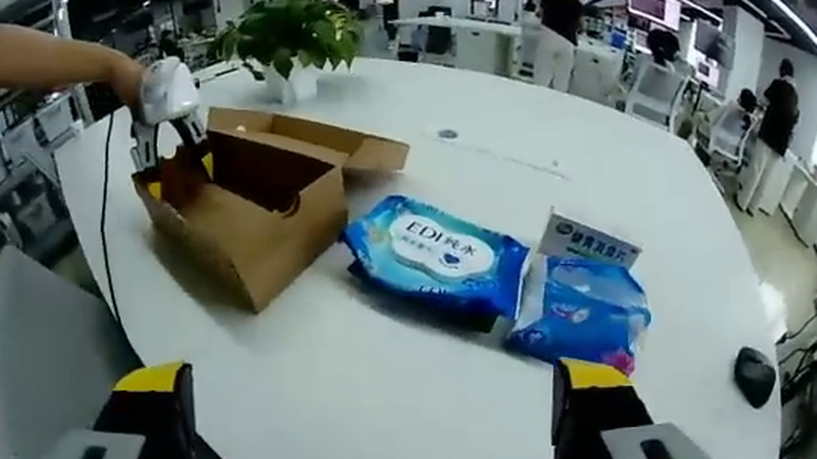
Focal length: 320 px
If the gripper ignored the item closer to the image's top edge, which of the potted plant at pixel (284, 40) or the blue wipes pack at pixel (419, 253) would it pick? the blue wipes pack
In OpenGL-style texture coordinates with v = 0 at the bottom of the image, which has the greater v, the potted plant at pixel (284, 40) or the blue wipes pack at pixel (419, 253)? the potted plant
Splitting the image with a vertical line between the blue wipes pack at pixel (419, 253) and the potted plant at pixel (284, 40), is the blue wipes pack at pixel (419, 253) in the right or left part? right
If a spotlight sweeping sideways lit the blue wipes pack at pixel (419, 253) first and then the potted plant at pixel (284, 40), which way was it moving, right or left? left
